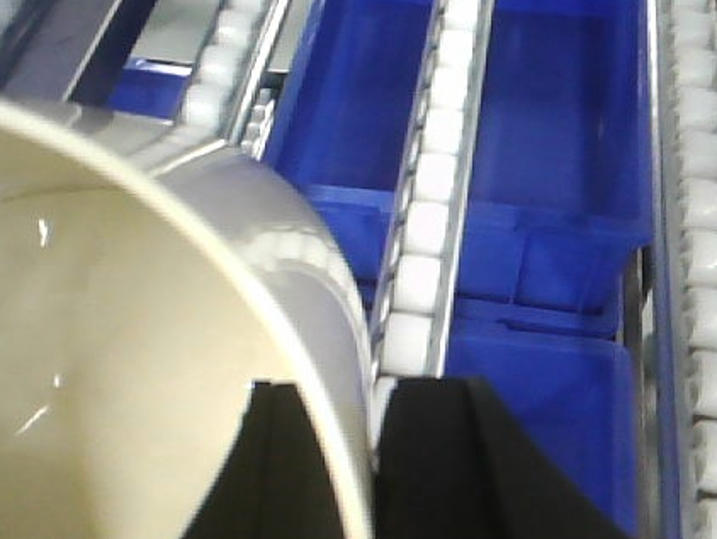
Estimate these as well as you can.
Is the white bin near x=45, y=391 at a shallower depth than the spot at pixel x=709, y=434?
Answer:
yes
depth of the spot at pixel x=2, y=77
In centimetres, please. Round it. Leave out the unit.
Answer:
49
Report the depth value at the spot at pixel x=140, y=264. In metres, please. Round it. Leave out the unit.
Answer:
0.17
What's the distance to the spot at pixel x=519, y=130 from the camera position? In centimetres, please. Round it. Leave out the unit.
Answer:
92
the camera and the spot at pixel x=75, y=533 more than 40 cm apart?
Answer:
no
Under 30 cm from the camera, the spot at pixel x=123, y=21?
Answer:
no
